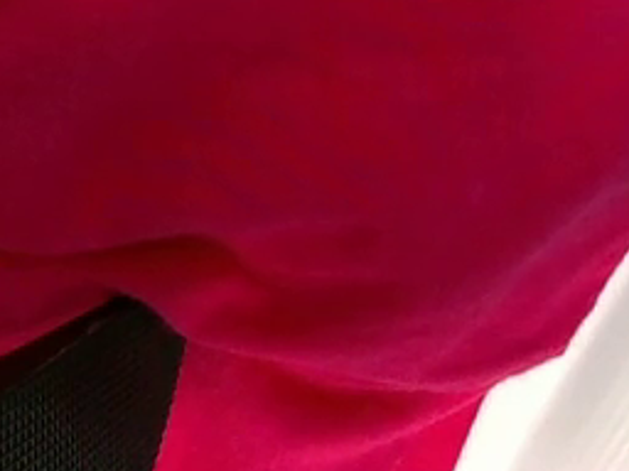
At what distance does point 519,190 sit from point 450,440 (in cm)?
7.7

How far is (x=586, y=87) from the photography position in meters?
0.127

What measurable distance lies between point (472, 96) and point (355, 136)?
0.016 m

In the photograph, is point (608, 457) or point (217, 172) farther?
point (608, 457)

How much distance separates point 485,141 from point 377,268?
23 mm

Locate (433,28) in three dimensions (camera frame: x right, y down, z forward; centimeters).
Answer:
(1.5, -2.6, 12.0)

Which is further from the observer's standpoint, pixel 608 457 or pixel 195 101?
pixel 608 457

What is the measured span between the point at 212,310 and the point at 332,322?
1.7 centimetres

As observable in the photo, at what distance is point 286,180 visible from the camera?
12.5 cm

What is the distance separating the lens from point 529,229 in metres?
0.136

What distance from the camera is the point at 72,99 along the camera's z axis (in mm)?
116

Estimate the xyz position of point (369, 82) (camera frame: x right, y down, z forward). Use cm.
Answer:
(0.7, -1.9, 12.1)

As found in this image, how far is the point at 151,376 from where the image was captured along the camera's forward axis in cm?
14.1

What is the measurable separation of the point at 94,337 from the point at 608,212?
0.252 feet

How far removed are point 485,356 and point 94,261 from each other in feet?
0.213

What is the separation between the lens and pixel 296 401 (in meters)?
0.157

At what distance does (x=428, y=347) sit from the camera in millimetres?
148

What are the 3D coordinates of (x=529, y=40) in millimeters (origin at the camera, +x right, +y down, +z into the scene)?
(28, -26, 123)

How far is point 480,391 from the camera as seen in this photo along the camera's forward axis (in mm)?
174

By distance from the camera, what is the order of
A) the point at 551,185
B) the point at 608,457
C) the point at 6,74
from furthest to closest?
the point at 608,457
the point at 551,185
the point at 6,74

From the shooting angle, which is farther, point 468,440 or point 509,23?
point 468,440

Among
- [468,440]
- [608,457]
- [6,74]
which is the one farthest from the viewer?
[608,457]

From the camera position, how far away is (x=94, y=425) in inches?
4.80
